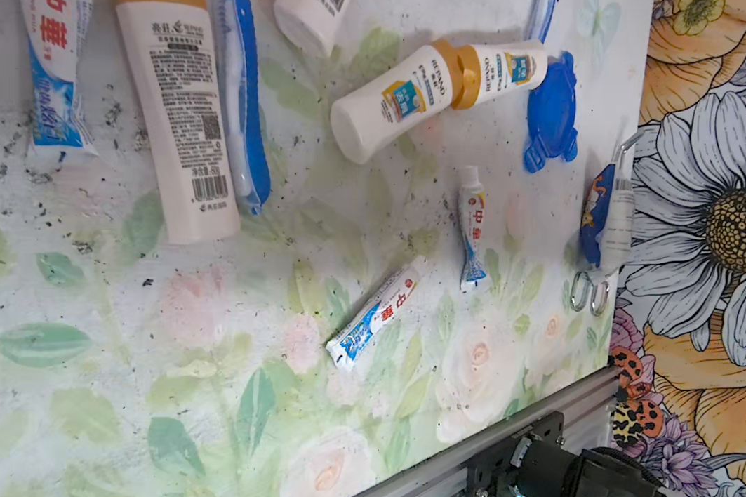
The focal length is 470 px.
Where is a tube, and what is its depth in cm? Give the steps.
Location: (349, 342)
Edge pixels: (333, 361), (421, 268)
Apparent size = √((421 - 333)² + (361 - 268)²) = 128 px
Actual size ≈ 9.4 cm
Depth = focal length · actual size / apparent size = 470 · 9.4 / 128 = 34.5 cm
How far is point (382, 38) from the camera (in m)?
0.325
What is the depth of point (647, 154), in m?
0.711
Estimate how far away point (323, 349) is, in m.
0.331
